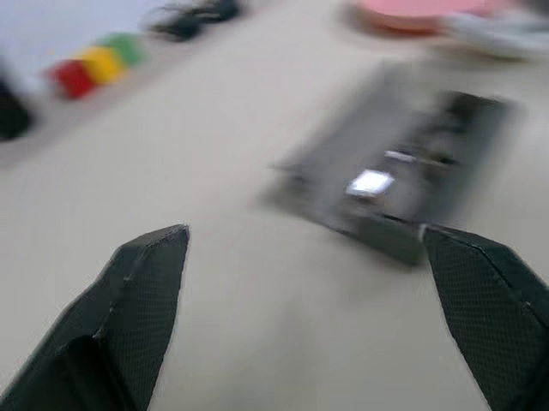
Q: What's the depth of pixel [453, 268] in this frame?
A: Approximately 3.3 in
Q: From the camera's point of view, how much farther is pixel [347, 244] than pixel [496, 271]?
A: Approximately 6.3 in
Q: From the camera, how far is pixel [443, 304]?
A: Approximately 3.6 in
